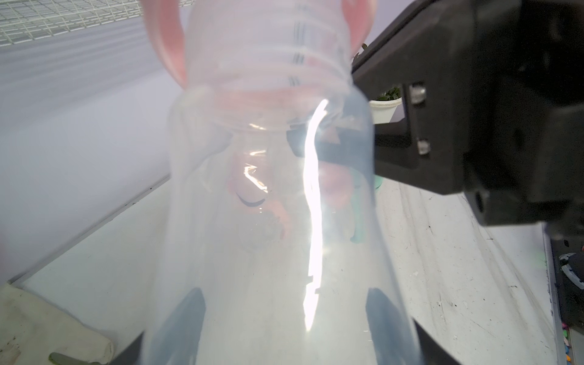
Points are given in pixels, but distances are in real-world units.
Measure the straight-line distance from the spot at pixel [71, 64] to the spot at pixel [525, 135]. Tell me briefly. They're about 48.8 centimeters apart.
the depth at the spot at pixel [503, 54]? Tell me briefly. I'd say 5.6 centimeters.
How far into the scene is the spot at pixel [365, 86], counting from the camera? Tell me briefly. Close to 8.4 centimeters.
From the camera's point of view, is the spot at pixel [106, 58] or the spot at pixel [110, 349] farther away? Tell me briefly. The spot at pixel [106, 58] is the more distant one.
Need depth of the spot at pixel [71, 64] from the camera. Tell me briefly. About 30.8 centimeters from the camera.
How far away does the spot at pixel [419, 131] sit from the point where this was shot? Tell me briefly. Around 7.8 centimeters.
What's the depth of the spot at pixel [525, 135] in this frame? Tell me briefly. Roughly 5.7 centimeters from the viewpoint.
